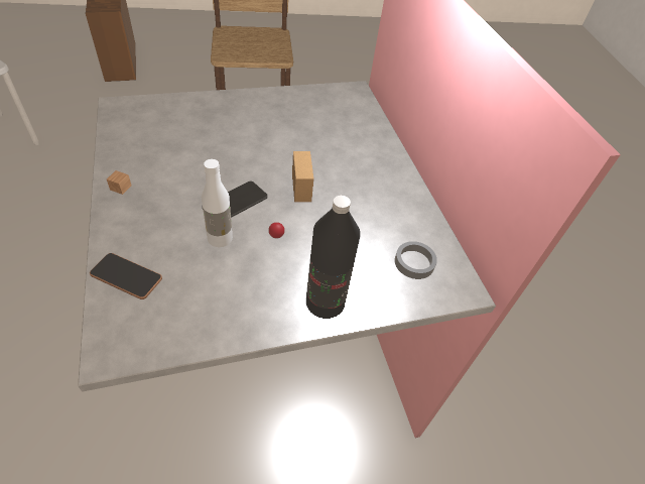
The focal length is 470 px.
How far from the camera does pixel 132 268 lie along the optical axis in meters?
1.052

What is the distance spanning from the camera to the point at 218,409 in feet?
5.740

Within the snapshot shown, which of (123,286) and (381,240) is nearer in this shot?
(123,286)

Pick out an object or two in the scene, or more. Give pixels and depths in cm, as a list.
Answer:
- box [302,176]: 118.9 cm
- bottle [216,207]: 102.3 cm
- block [119,182]: 118.4 cm
- phone [126,275]: 103.8 cm

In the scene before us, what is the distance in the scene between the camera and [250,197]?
1232mm

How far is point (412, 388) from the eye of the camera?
1.700 meters

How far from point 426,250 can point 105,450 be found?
131.0 cm

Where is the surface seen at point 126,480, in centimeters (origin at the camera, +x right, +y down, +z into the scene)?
(-65.2, 79.3, 157.1)

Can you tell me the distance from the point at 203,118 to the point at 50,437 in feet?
3.994

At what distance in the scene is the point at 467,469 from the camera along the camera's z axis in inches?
66.46

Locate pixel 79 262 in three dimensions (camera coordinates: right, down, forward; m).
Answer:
(-1.096, 0.093, 2.125)

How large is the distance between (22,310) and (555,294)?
93.04 inches

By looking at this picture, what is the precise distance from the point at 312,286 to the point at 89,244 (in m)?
0.546

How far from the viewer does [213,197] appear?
39.73 inches

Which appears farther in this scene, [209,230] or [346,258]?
[209,230]

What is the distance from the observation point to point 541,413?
184.8 cm

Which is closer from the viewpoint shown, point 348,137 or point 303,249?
point 303,249

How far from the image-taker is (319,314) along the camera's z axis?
3.314 ft
